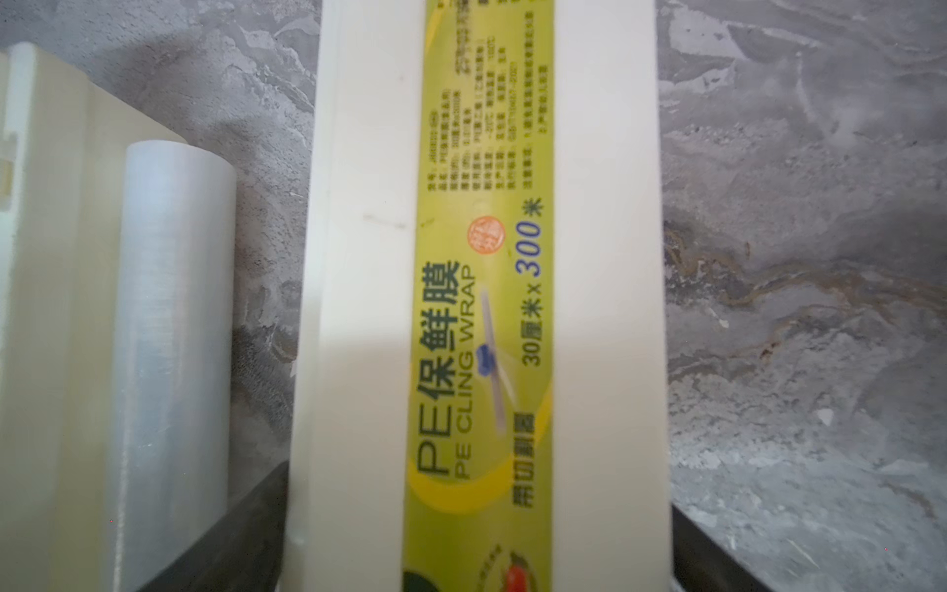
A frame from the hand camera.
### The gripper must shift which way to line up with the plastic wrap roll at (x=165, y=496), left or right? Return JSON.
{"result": "left"}

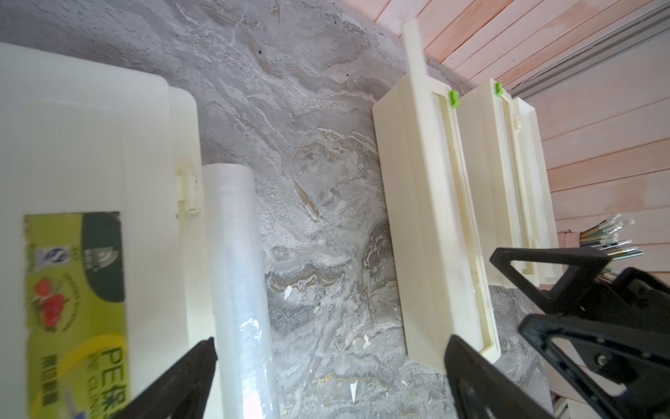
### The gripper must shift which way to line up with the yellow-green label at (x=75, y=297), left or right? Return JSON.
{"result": "left"}

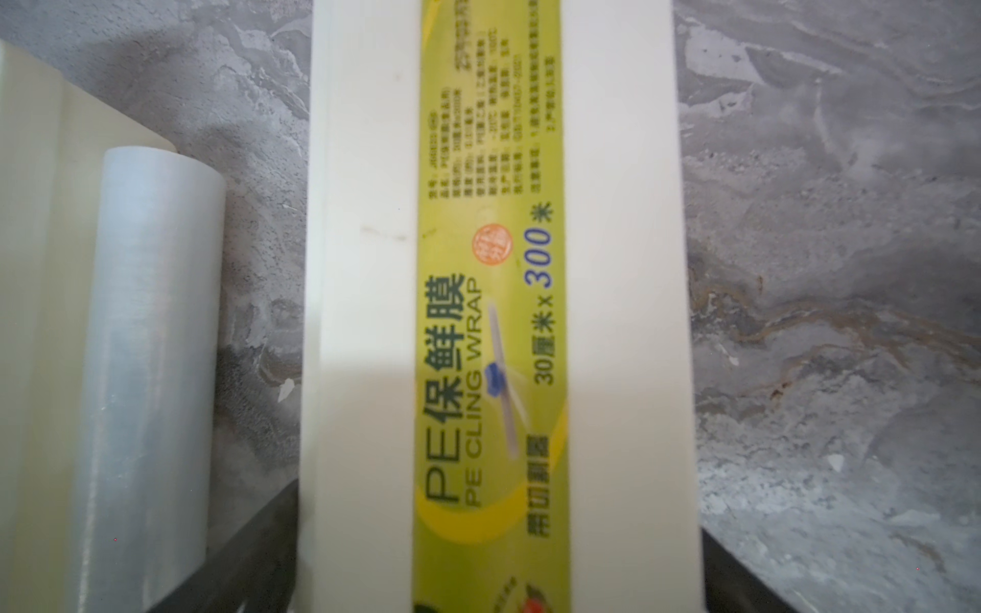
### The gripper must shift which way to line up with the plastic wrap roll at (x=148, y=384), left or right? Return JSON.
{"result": "left"}

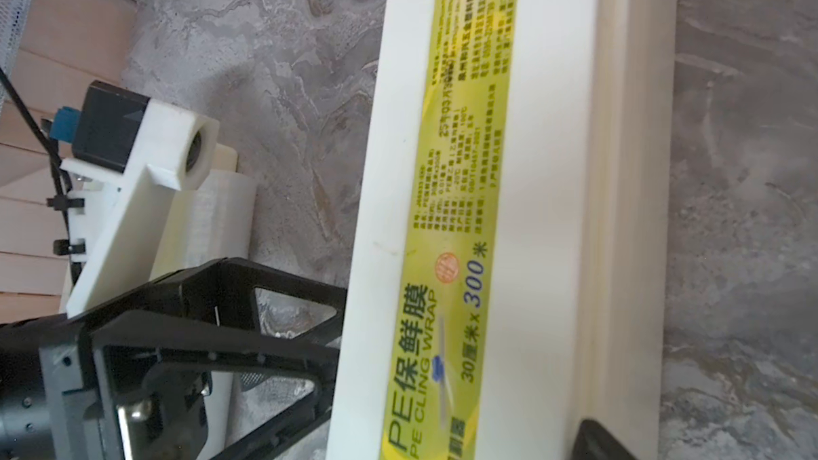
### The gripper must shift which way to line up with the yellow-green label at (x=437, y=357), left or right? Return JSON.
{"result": "right"}

